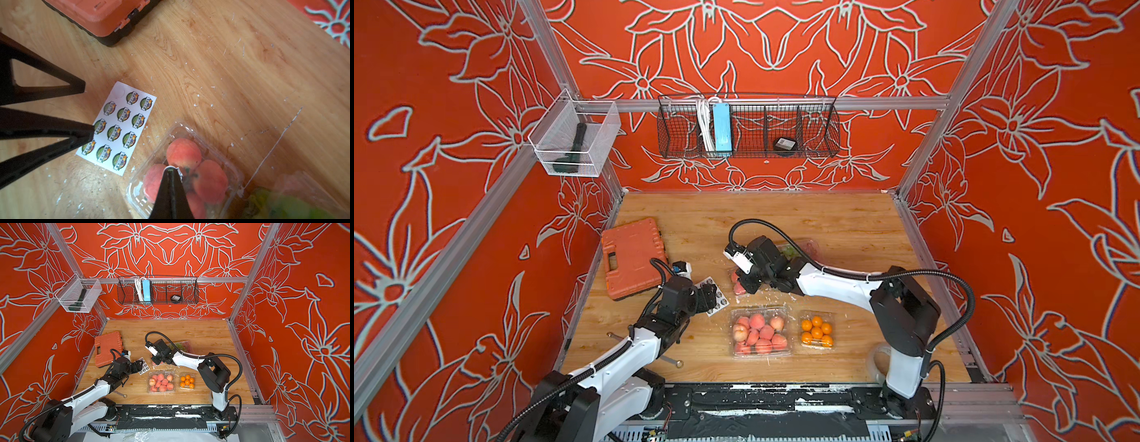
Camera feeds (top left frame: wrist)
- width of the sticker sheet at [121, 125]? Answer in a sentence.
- The breadth of the sticker sheet at [121, 125] is about 76 millimeters.
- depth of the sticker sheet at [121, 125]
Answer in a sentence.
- The sticker sheet at [121, 125] lies at roughly 192 millimeters from the camera.
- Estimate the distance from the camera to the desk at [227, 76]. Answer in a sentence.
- From the viewpoint of this photo, the desk at [227, 76] is 227 millimeters away.
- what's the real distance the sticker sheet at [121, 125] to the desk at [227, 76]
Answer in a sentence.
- The estimated distance from the desk at [227, 76] to the sticker sheet at [121, 125] is 201 millimeters.
